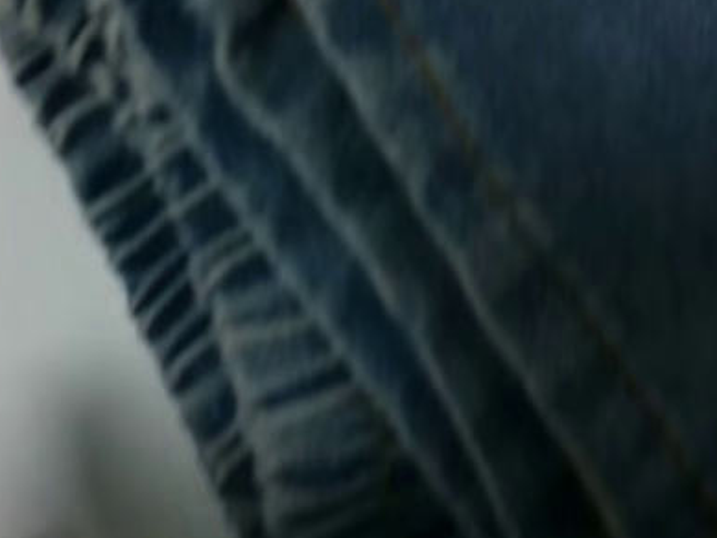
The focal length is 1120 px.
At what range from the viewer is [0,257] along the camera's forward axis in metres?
0.173

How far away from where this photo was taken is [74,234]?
17.5cm

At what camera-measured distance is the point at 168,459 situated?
7.02 inches

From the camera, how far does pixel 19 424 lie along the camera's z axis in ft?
0.567

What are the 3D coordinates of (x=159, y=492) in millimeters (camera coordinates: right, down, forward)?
(-32, 36, 178)

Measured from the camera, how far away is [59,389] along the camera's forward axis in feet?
0.573

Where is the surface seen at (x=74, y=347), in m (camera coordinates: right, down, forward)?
(-0.045, 0.012, 0.175)

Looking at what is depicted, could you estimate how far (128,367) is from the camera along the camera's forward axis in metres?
0.177

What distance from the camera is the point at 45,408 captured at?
17.4cm

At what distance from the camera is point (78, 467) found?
0.175 meters

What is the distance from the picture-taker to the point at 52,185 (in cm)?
17.4

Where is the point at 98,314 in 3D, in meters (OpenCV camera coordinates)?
(-0.041, 0.007, 0.176)
